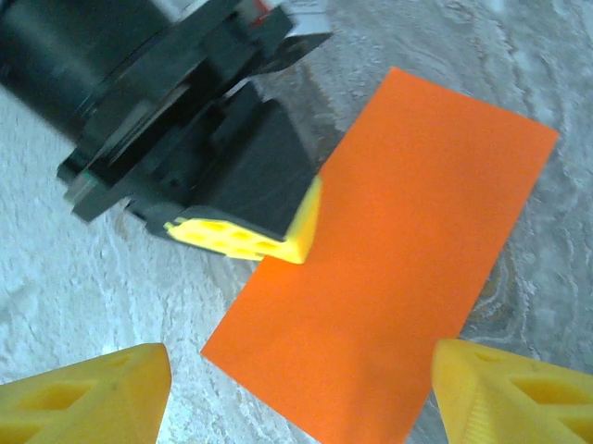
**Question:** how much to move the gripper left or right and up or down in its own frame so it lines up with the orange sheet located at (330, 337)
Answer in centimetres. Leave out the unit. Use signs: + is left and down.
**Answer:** -1.3, 4.1

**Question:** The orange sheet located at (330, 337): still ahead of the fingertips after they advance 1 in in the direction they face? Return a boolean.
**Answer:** True

